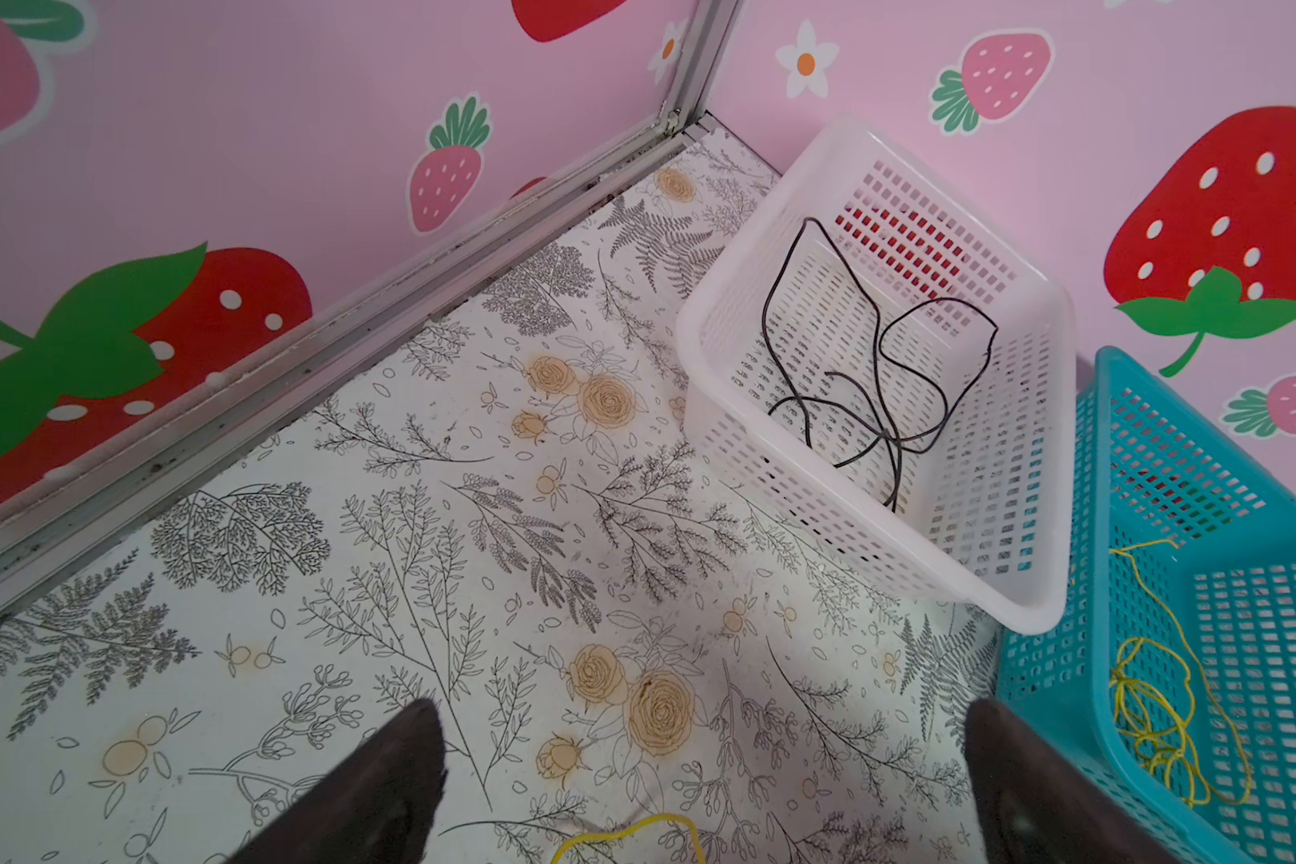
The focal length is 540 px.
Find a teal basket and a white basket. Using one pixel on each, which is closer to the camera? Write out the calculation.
Teal basket: pixel (1250, 583), depth ≈ 48.2 cm
White basket: pixel (972, 539), depth ≈ 36.6 cm
Comparison: 36.6 < 48.2
Closer to the camera: white basket
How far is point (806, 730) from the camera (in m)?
0.319
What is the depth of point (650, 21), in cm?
46.9
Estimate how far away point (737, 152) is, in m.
0.562
